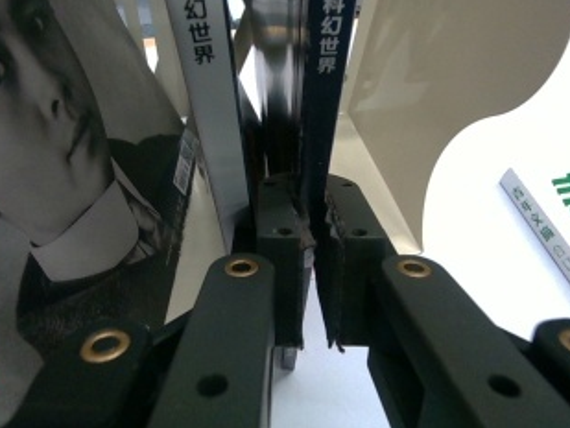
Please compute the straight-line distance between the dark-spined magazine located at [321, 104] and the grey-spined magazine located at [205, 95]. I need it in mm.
Approximately 23 mm.
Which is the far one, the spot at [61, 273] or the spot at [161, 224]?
The spot at [161, 224].
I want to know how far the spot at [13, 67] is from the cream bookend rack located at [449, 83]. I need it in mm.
Approximately 192 mm.
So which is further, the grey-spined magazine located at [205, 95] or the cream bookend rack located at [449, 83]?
The cream bookend rack.
